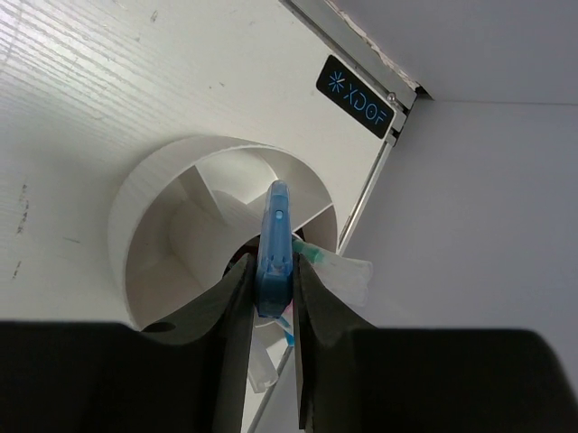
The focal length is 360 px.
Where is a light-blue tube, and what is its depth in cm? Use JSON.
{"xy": [275, 229], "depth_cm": 14.2}
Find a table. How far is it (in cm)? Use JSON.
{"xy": [90, 81], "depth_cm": 22.8}
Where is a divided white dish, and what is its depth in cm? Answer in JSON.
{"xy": [136, 212], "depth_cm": 18.3}
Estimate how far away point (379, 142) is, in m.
0.390
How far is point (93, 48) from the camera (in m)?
0.223
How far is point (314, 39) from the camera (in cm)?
30.9
